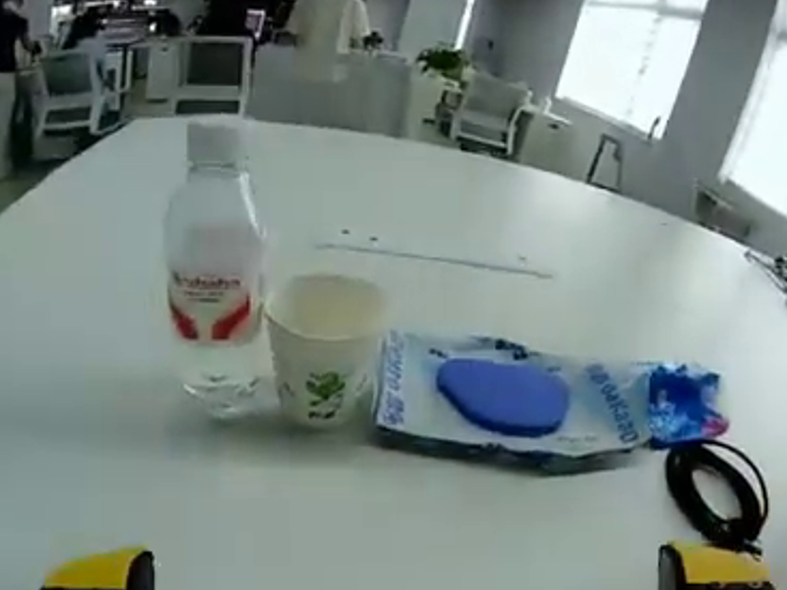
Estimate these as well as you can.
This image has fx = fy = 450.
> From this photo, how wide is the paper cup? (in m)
~0.058 m
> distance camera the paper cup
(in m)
~0.252 m
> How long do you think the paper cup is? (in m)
~0.091 m
